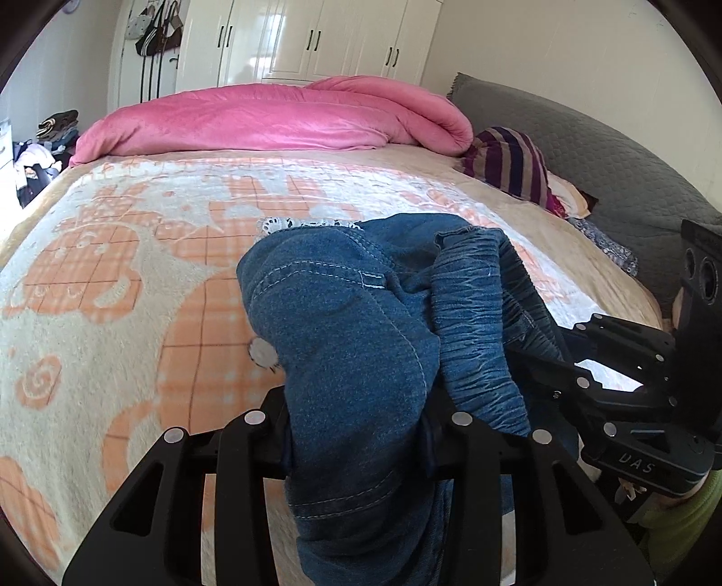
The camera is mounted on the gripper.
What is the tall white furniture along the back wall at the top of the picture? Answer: A wardrobe or set of cupboards
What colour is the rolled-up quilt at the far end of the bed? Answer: Pink
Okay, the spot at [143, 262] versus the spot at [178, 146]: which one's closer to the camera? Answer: The spot at [143, 262].
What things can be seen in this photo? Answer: A denim garment, black grippers, a bed with a patterned cover, a quilt, pillows, a padded headboard, white cupboards, hanging bags, a pile of clothes and part of a person's arm.
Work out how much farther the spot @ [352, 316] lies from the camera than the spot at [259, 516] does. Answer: 5.4 centimeters.
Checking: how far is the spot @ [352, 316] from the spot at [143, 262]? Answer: 28.1 centimeters.
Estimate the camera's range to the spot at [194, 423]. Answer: 14.8 centimeters.
